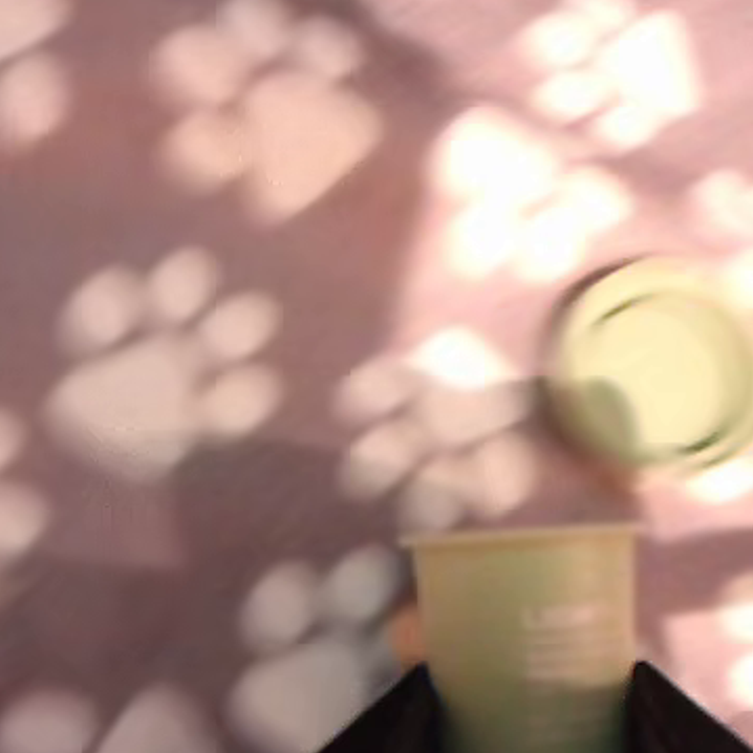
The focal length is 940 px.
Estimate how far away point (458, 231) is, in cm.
15.4
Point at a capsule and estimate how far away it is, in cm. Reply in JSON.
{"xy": [529, 676], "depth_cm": 11.1}
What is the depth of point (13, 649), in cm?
12.7
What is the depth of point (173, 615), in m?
0.133
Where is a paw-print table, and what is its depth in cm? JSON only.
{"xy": [128, 181], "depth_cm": 14.3}
